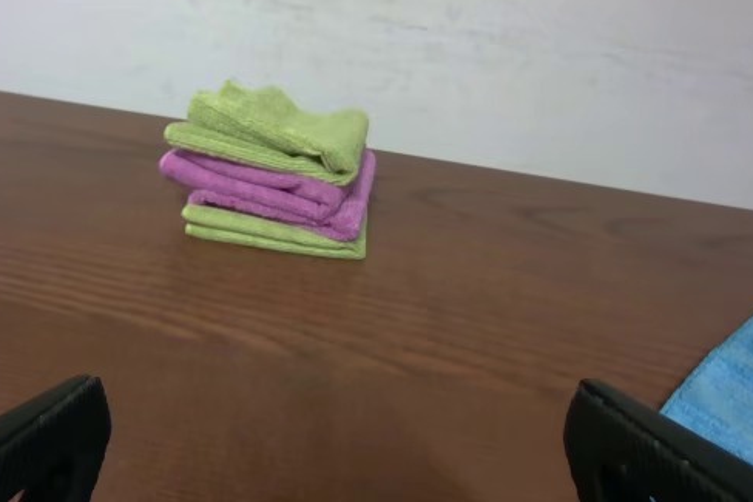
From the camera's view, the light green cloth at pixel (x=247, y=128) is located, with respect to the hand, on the left.
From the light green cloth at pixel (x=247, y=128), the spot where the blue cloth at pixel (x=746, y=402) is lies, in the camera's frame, 34.6 cm right, 19.4 cm down and 5.4 cm back.
